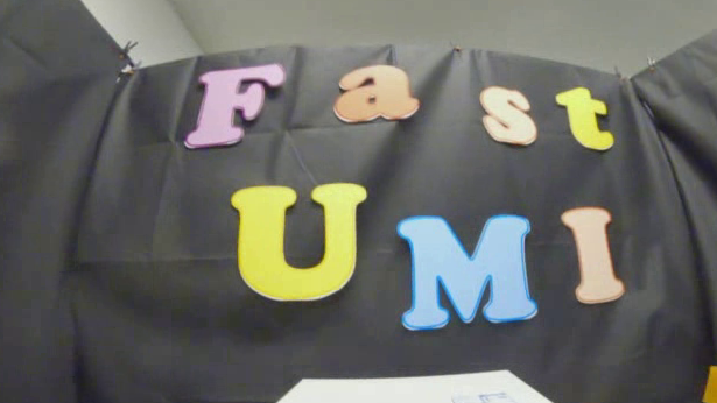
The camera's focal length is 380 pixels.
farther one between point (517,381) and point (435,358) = point (435,358)
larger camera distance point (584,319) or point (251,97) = point (251,97)
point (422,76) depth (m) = 1.240
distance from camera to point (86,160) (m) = 0.976
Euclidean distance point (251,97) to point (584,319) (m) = 1.296
